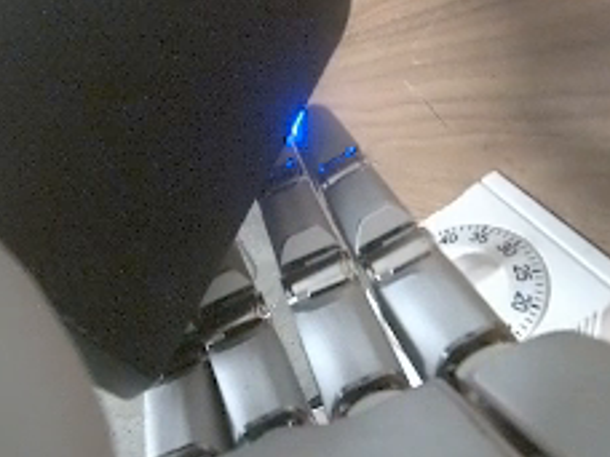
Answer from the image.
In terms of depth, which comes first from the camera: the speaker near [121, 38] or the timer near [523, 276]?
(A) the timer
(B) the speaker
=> B
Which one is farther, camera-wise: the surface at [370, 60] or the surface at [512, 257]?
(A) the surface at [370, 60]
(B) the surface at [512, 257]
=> A
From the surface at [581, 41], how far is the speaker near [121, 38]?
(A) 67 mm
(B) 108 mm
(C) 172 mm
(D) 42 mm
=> C
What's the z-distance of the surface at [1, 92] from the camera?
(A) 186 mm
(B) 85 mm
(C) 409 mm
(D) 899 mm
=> B
